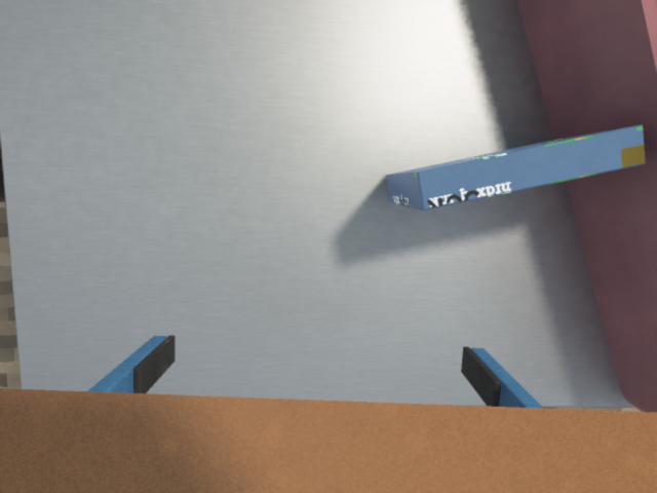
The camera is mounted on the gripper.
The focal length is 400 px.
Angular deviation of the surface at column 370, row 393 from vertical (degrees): 90
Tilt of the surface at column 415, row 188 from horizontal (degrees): 89
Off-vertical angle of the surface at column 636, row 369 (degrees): 0
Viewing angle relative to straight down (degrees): 10
